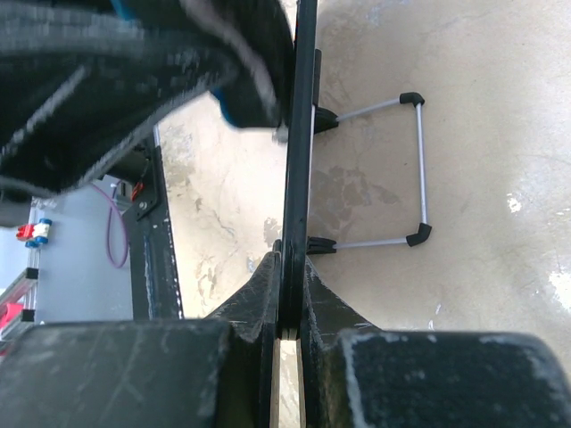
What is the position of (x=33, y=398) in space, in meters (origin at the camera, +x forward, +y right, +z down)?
(0.030, -0.023, 0.016)

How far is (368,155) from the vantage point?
376 mm

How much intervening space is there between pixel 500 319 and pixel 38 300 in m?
0.958

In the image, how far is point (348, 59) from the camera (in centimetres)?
42.8

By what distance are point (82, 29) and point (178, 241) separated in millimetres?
496

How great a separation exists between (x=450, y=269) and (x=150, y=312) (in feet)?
1.436

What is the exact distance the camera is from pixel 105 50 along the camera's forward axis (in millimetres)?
77

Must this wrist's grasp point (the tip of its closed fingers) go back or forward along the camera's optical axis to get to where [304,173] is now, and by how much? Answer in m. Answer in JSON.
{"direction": "back", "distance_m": 0.054}

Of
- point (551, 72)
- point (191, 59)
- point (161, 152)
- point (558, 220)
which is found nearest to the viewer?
point (191, 59)

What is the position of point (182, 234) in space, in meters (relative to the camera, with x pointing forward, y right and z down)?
(0.547, -0.172, 0.024)

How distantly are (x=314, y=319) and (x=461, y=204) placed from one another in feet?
0.877

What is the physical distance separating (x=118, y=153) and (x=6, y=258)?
1.194 meters

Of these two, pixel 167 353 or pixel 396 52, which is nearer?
pixel 167 353

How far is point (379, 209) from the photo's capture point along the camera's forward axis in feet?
1.154

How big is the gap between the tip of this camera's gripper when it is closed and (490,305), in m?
0.205

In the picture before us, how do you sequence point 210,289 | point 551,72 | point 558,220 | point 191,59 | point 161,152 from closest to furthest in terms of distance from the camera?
point 191,59
point 558,220
point 551,72
point 210,289
point 161,152

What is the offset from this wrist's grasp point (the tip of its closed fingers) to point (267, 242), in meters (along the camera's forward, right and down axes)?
(0.284, -0.030, 0.011)

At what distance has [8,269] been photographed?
0.975 metres

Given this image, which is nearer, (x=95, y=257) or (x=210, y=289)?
(x=210, y=289)

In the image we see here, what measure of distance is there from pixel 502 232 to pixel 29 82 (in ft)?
1.009

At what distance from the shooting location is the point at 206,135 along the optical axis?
575 millimetres

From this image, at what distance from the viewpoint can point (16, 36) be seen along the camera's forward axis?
74 millimetres

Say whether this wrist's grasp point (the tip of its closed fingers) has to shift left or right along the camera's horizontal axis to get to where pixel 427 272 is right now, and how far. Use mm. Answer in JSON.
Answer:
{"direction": "right", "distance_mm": 120}

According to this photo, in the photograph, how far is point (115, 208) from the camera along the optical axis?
69.4 centimetres

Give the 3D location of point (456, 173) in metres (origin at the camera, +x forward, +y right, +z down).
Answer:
(0.314, 0.147, -0.042)

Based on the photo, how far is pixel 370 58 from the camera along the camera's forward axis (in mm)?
406
